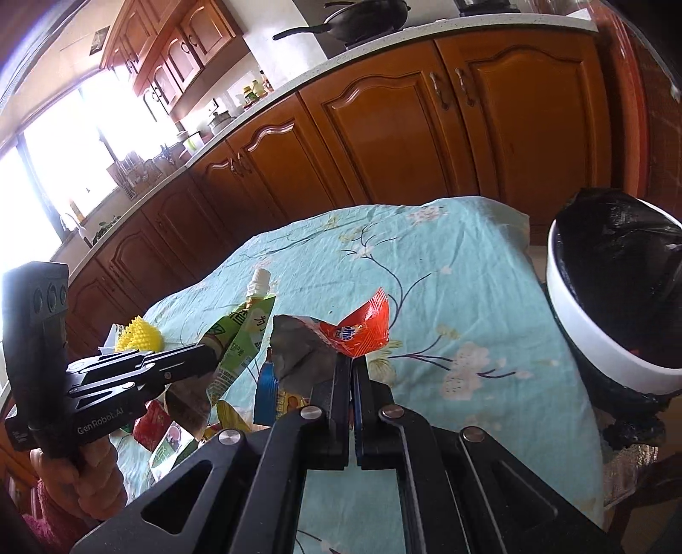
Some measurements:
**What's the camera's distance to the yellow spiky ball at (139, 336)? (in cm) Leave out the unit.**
33.8

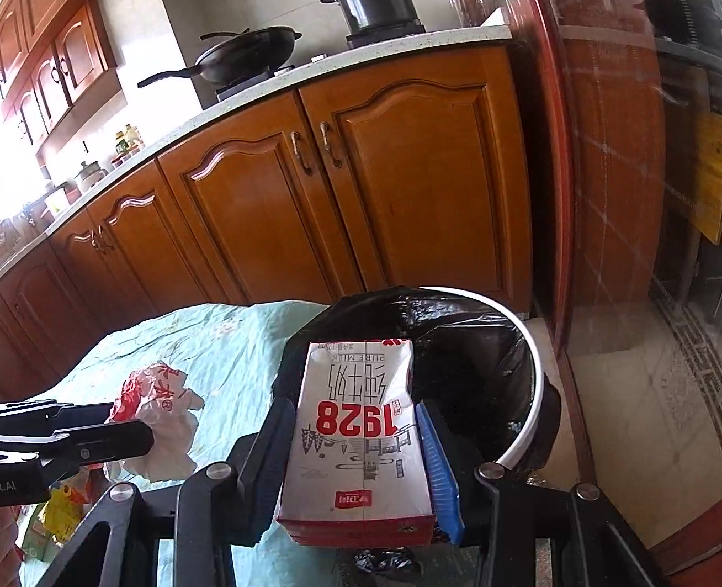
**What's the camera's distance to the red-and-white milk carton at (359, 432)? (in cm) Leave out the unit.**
10.5

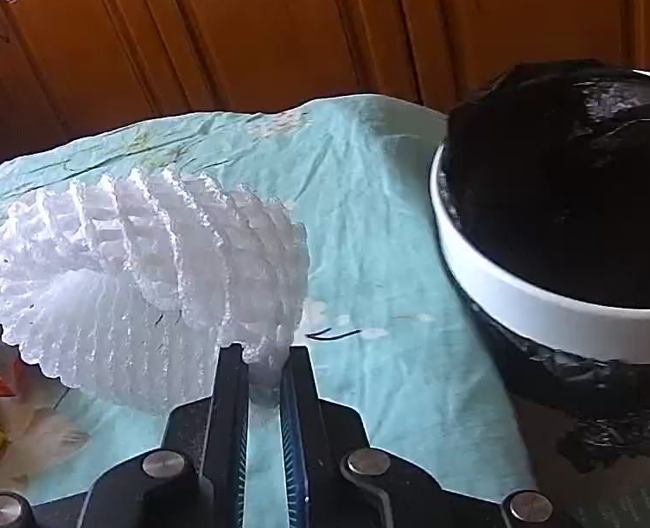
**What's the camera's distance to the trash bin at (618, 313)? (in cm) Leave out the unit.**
17.3

